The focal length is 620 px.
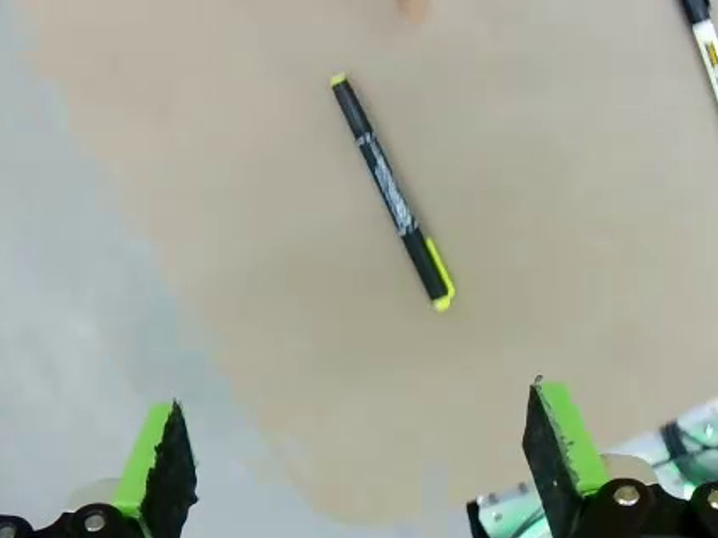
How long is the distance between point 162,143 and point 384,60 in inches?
5.43

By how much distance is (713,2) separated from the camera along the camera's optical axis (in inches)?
10.17

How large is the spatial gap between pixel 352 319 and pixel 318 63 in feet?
0.475

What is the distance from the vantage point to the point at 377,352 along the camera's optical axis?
35.6 centimetres

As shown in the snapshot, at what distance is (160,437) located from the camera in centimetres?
12.3

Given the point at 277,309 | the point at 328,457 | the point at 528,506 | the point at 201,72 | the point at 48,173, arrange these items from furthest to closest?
the point at 48,173 → the point at 528,506 → the point at 328,457 → the point at 277,309 → the point at 201,72

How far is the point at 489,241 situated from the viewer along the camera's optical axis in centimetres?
32.3

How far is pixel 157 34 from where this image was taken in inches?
12.52

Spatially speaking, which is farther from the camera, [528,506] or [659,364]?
[528,506]

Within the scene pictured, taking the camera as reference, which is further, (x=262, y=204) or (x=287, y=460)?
(x=287, y=460)

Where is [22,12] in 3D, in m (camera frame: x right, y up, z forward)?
(-0.216, 0.161, 0.328)

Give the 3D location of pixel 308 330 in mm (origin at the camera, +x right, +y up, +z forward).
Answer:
(-30, -36, 360)

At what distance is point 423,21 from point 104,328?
139.1 centimetres

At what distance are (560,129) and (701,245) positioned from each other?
104mm

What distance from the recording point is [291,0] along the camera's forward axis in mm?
299

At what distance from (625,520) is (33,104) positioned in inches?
60.07

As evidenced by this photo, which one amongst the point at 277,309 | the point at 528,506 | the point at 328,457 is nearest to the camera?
the point at 277,309

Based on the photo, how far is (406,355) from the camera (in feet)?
1.160

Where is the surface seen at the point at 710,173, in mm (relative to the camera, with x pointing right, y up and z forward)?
(188, 47, 288)

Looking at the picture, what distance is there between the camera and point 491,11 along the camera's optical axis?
28.3cm

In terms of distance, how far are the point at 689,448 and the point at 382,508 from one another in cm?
28.5

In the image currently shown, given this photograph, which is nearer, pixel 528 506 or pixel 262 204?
pixel 262 204

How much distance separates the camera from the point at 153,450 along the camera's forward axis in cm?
11.9
